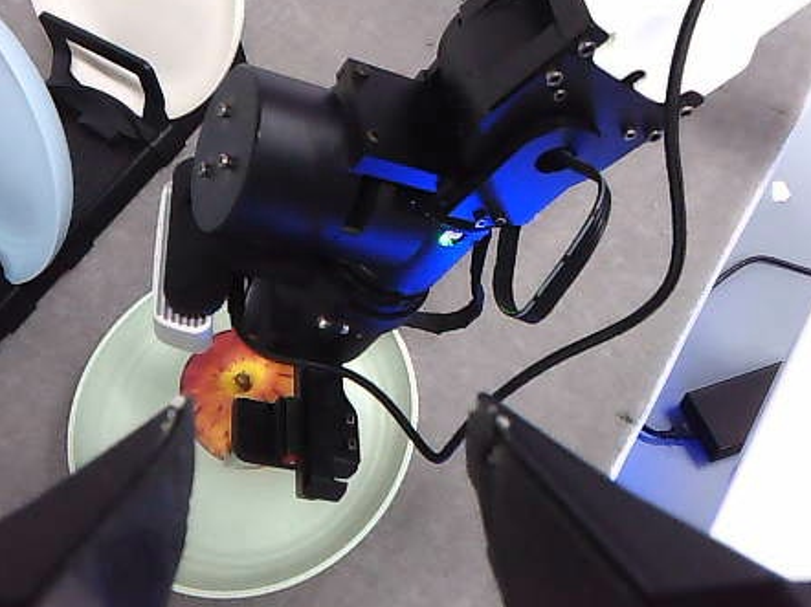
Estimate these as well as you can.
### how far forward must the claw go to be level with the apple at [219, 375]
About 294 millimetres.

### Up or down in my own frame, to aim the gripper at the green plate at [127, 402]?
Down.

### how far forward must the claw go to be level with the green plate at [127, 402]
About 325 millimetres.

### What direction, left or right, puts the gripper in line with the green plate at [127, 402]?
Left.

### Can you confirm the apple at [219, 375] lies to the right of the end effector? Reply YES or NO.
NO.

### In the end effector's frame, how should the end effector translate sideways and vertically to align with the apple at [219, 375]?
Left by 63 millimetres, then down by 151 millimetres.

